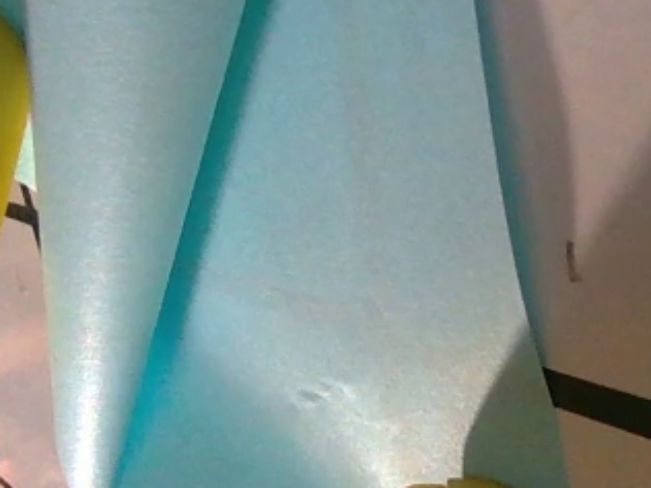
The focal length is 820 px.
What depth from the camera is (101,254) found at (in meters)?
0.11

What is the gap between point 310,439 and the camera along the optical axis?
0.11 metres

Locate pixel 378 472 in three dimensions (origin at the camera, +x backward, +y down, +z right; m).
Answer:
(-0.103, 0.029, 0.007)

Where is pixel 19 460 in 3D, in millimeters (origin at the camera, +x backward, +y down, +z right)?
(-242, 61, -85)

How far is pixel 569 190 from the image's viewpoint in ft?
0.22

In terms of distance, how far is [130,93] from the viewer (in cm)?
9.5

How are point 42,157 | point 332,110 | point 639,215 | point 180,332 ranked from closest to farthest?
point 639,215
point 332,110
point 42,157
point 180,332

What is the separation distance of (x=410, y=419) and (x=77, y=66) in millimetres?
55

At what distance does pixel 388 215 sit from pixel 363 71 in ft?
0.05

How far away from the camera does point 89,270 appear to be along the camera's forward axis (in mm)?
115

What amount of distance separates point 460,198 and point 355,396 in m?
0.04

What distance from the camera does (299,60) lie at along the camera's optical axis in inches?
3.46

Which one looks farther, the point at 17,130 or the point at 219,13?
the point at 17,130

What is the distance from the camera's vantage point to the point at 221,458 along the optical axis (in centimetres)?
13.4

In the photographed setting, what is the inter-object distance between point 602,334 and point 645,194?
1.4 cm

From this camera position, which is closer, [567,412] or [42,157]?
[567,412]

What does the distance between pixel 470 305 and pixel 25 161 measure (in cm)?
8.2

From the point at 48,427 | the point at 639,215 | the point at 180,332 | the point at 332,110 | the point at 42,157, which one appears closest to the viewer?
the point at 639,215

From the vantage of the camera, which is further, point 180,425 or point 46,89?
point 180,425

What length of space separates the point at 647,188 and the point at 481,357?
0.091ft

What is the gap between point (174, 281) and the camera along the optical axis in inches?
4.97

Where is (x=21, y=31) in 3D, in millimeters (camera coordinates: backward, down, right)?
(-111, -28, -39)

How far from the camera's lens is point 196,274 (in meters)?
0.12
